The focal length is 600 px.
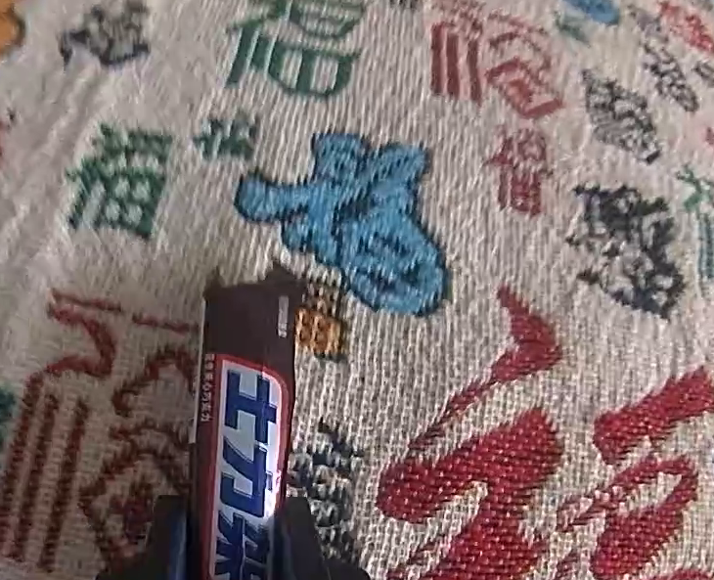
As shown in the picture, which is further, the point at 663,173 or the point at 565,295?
the point at 663,173

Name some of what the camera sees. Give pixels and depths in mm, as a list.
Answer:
- cloth [526,202]: 185 mm
- dark brown chocolate bar [243,457]: 108 mm

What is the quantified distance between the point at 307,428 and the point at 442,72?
131mm

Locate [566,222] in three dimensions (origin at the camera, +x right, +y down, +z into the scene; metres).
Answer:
(0.068, -0.022, 0.185)

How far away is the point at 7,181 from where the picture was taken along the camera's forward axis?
153mm

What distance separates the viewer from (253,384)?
4.48 inches

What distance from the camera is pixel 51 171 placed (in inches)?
6.13

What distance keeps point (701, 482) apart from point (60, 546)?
0.18 metres

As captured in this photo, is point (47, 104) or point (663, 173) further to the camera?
point (663, 173)

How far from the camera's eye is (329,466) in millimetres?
139

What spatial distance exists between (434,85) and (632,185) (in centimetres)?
7.7

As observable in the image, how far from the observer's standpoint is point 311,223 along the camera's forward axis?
0.541 feet

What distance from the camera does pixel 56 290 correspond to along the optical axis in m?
0.14

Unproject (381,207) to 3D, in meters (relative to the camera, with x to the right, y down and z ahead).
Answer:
(0.008, -0.023, 0.173)

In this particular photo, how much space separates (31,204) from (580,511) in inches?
6.81

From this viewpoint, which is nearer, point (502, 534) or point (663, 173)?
point (502, 534)

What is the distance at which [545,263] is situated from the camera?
0.18 meters

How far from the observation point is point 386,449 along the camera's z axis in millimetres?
144
